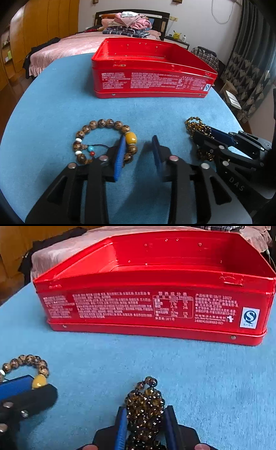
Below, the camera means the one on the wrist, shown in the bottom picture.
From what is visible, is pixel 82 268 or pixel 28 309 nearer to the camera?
pixel 82 268

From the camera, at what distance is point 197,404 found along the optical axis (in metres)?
0.123

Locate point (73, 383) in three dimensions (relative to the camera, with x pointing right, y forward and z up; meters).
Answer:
(-0.055, 0.156, -0.037)

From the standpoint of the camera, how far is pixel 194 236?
0.304m

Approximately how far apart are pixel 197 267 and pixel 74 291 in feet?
0.774

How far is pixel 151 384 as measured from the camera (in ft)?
0.451

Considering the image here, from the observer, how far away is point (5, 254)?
226.3 cm

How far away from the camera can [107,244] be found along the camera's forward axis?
337 mm

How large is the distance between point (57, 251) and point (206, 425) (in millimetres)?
1220

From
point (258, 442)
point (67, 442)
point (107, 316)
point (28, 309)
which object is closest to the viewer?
point (258, 442)

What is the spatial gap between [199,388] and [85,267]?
0.811ft

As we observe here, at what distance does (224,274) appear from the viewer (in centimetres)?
12.9

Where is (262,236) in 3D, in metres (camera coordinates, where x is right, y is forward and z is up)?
(1.126, 1.381, 0.993)

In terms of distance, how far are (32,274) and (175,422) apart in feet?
6.241

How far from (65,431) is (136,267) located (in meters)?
0.325

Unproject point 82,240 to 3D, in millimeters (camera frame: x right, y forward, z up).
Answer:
(-375, 1180, 666)

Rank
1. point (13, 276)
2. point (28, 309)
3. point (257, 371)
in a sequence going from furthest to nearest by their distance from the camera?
point (13, 276) > point (28, 309) > point (257, 371)

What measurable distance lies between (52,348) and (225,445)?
18.6cm

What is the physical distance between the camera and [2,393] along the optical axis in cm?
12.6

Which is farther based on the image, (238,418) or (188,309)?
(188,309)

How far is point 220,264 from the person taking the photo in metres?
0.319

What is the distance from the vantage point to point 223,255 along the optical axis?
30.7 cm

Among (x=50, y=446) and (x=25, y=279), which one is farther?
(x=25, y=279)
